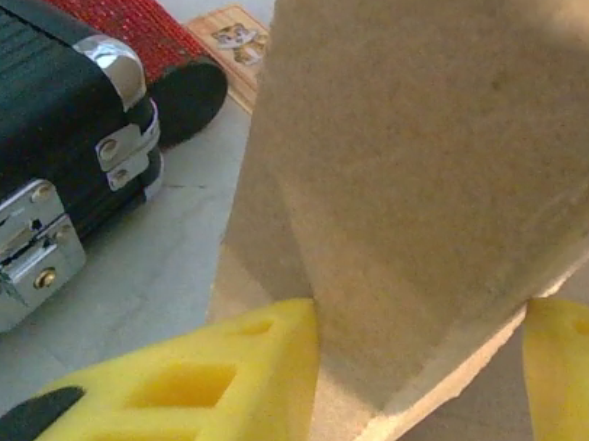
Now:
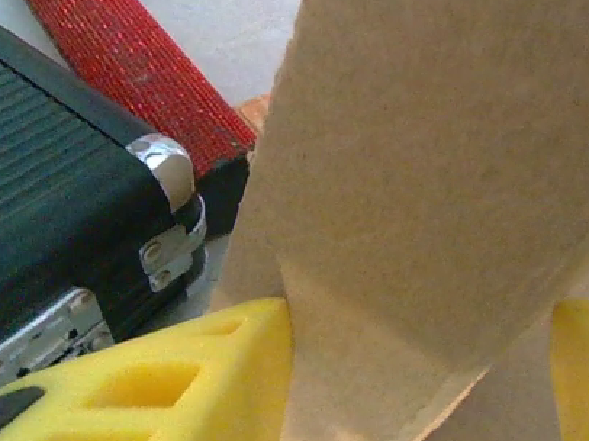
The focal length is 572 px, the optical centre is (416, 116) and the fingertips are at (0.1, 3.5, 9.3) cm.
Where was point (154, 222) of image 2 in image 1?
[108, 120]
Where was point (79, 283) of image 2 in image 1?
[38, 175]
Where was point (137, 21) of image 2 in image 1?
out of view
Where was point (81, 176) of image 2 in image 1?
[30, 74]
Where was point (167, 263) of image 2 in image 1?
[123, 162]
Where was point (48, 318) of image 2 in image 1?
[11, 206]
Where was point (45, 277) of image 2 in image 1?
[5, 167]
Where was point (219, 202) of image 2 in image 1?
[172, 107]
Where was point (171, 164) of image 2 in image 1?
[122, 65]
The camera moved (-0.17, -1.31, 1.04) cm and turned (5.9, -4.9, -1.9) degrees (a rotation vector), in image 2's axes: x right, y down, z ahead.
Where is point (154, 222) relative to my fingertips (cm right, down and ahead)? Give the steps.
Match in image 1: (108, 120)
Lens distortion: small
With the camera's turn undone = (108, 120) rotated by (-5.9, 4.9, 1.9) degrees = (166, 169)
Shift in y = 169 - 222 = -53 px
Pixels from centre = 169 - 116 = 53 px
Depth = (focal length * move down - pixels from centre * move ahead) / shift = (572 * (-1.31) - 53 * 1.04) / (-53) = (-749.32 - 55.12) / (-53) = -804.44 / (-53) = 15.2 cm
Right of the camera = (x - centre x) * depth / focal length = (154 - 416) * 15.2 / 572 = -7.0 cm
Down from the camera = (y - centre y) * depth / focal length = (222 - 116) * 15.2 / 572 = 2.8 cm
From the fingertips = (right, down, depth) - fingertips = (-7.0, 2.8, 15.2) - (0.1, 3.5, 9.3) = (-7.1, -0.7, 5.9) cm
If I closed now, would that point be between the fingertips? no
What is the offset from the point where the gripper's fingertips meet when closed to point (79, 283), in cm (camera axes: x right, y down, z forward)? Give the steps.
Match in image 1: (38, 175)
Lens distortion: small
With the camera's turn undone = (38, 175) rotated by (-5.9, 4.9, 1.9) degrees = (97, 219)
Shift in y = 219 - 283 = -64 px
Pixels from centre = 219 - 116 = 103 px
Depth = (focal length * move down - pixels from centre * move ahead) / shift = (572 * (-1.31) - 103 * 1.04) / (-64) = (-749.32 - 107.12) / (-64) = -856.44 / (-64) = 13.4 cm
Right of the camera = (x - centre x) * depth / focal length = (79 - 416) * 13.4 / 572 = -7.9 cm
Down from the camera = (y - centre y) * depth / focal length = (283 - 116) * 13.4 / 572 = 3.9 cm
From the fingertips = (right, down, depth) - fingertips = (-7.9, 3.9, 13.4) - (0.1, 3.5, 9.3) = (-8.0, 0.4, 4.1) cm
If I closed now, would that point be between the fingertips? no
